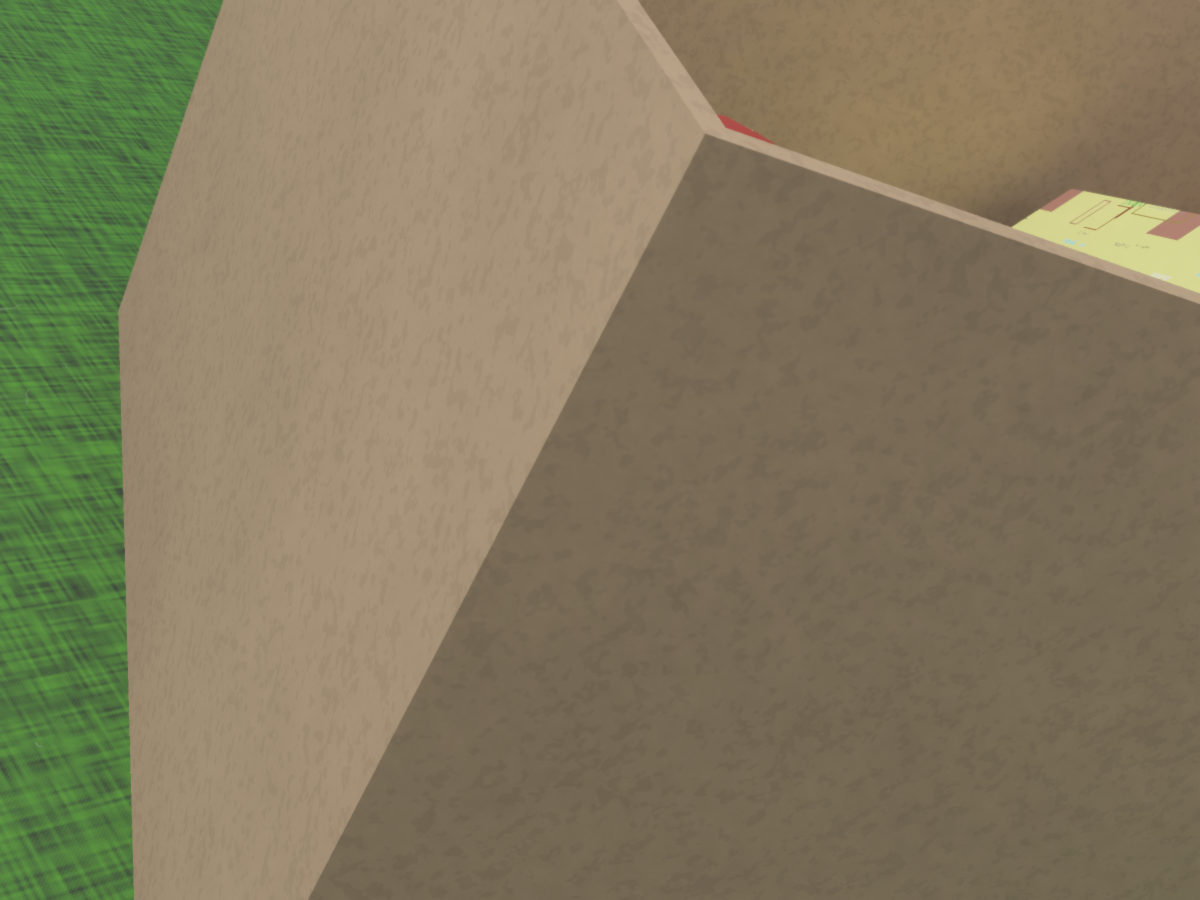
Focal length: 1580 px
The spot at (544,554) lies at roughly 20.7 cm from the camera.
The estimated depth of the spot at (190,210) from the camera is 43.4 cm.
The estimated depth of the spot at (1021,824) from the camera is 27.3 cm.
Taking depth into account, the spot at (648,102) and the spot at (190,210) are 27.3 cm apart.
The distance from the camera to the spot at (1030,168) is 55.8 cm.
In camera coordinates, the spot at (648,102) has a depth of 19.0 cm.
